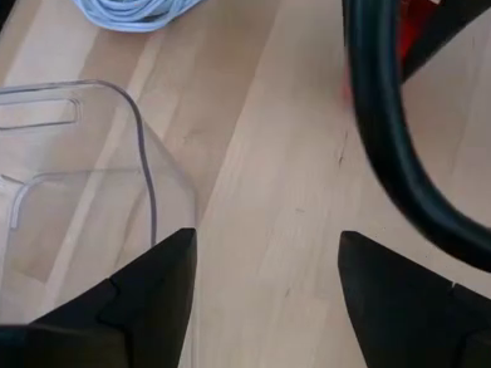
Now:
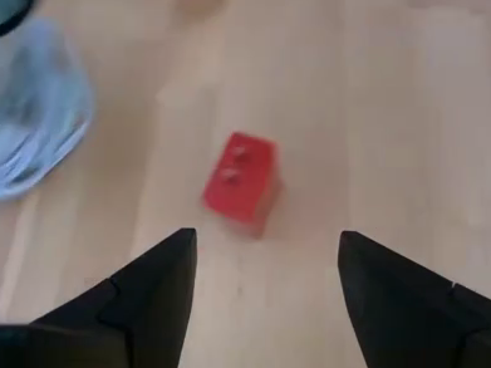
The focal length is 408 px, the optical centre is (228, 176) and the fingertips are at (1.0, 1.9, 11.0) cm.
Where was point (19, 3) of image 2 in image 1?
out of view
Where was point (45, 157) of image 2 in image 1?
[176, 2]
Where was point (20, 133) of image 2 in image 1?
out of view
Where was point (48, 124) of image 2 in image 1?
out of view
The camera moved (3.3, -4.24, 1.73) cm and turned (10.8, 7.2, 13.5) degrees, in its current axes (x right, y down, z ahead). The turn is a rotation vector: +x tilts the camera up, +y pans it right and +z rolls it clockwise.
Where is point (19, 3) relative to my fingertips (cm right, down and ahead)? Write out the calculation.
Same point in image 1: out of view, so can't triangulate
Depth ≈ 23.3 cm
Right of the camera ≈ -12.1 cm
Down from the camera ≈ -10.0 cm
Offset = (right, down, depth) - fingertips = (-12.1, -10.0, 23.3) - (1.0, 1.9, 11.0) = (-13.1, -11.9, 12.3) cm
Between the fingers? no
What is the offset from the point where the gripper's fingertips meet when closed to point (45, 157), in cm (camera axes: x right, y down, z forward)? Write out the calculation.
Same point in image 1: (176, 2)
Lens distortion: small
Corrected for the turn = (176, 2) rotated by (-10.8, -7.2, -13.5) degrees = (98, 105)
Shift in x = 98 - 45 = 53 px
Pixels from centre = 98 - 228 = -130 px
Depth = (focal length · move right - pixels from centre · move ahead) / shift = (408 · 3.3 - (-130) · 1.73) / 53 = (1346.4 - (-224.9)) / 53 = 1571.3 / 53 = 29.6 cm
Right of the camera = (x - centre x) · depth / focal length = (45 - 228) · 29.6 / 408 = -13.3 cm
Down from the camera = (y - centre y) · depth / focal length = (157 - 176) · 29.6 / 408 = -1.4 cm
Offset = (right, down, depth) - fingertips = (-13.3, -1.4, 29.6) - (1.0, 1.9, 11.0) = (-14.3, -3.3, 18.6) cm
Between the fingers? no
